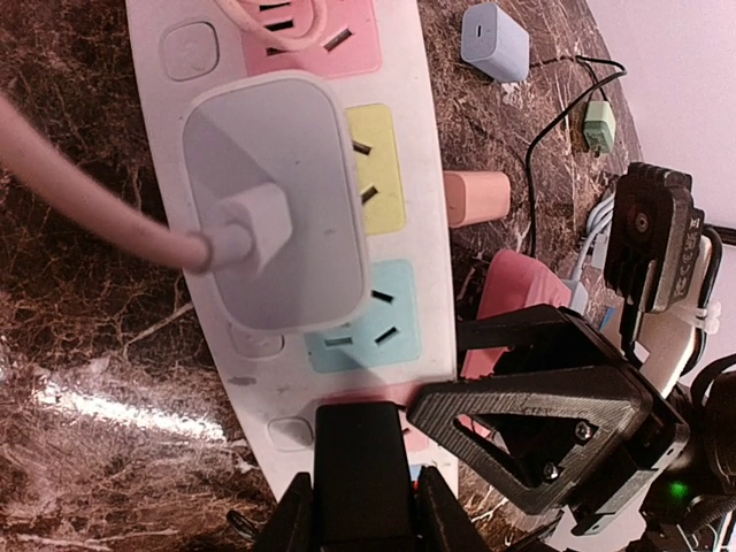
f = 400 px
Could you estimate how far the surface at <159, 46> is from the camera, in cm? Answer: It's roughly 7.9 cm from the lens.
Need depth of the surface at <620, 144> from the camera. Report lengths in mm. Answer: Roughly 451 mm.
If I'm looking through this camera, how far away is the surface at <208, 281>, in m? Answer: The depth is 0.102 m.
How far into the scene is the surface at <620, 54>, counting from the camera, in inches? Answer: The surface at <620, 54> sits about 16.1 in away.
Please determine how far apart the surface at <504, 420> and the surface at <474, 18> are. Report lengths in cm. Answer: ~23.1 cm
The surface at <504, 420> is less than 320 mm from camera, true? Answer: Yes
